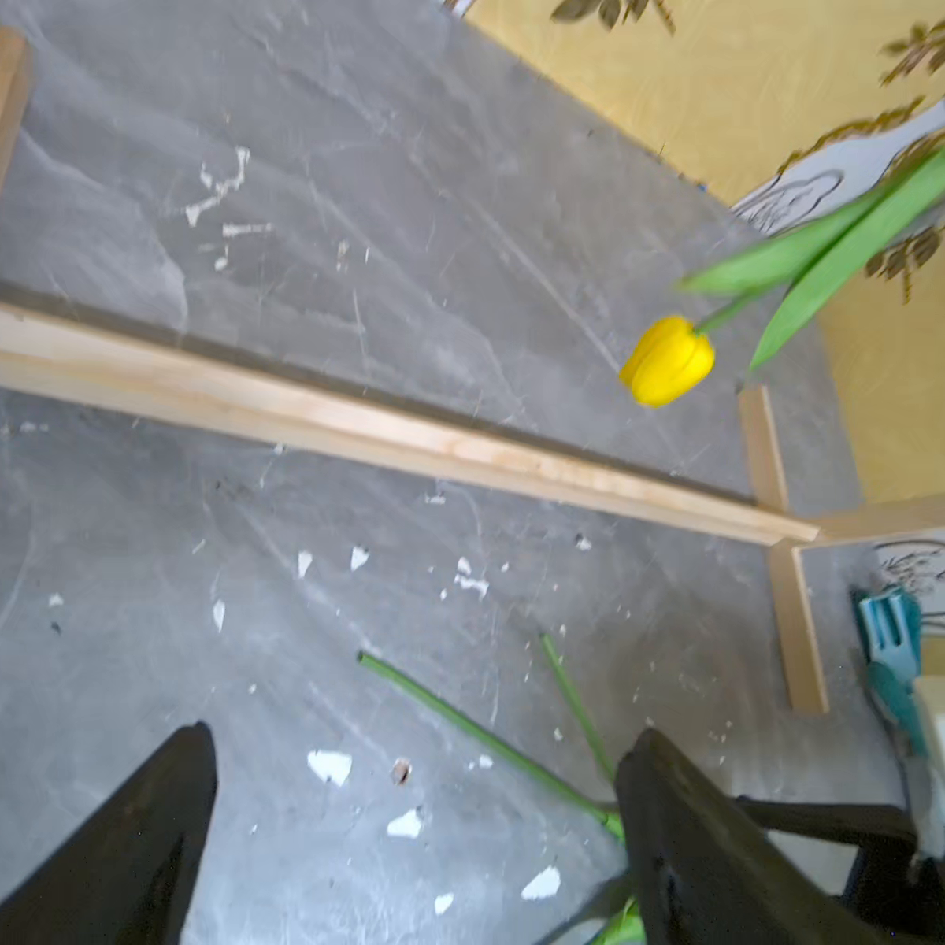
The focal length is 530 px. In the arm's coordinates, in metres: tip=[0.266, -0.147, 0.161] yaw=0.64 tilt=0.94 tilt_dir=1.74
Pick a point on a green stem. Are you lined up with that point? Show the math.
Green stem: pixel (565, 683)
Spot straight below the gripper: (213, 700)
Gap right in the picture ≈ 0.204 m
Gap up in the picture ≈ 0.001 m
Picture right, in the arm's axes = (cos(yaw), sin(yaw)) = (cos(0.64), sin(0.64)) = (0.802, 0.597)
Picture up, in the arm's axes = (-sin(yaw), cos(yaw)) = (-0.597, 0.802)
Move = gap right × picture right + gap up × picture up = 0.204 × (0.802, 0.597) + 0.001 × (-0.597, 0.802) = (0.163, 0.123) m
Goal = tip + move = (0.266, -0.147) + (0.163, 0.123) = (0.429, -0.024) m
Length of the move = √(0.163² + 0.123²) = 0.204 m
Lined up (within 0.02 m)? 0.204 ≥ 0.02, so no
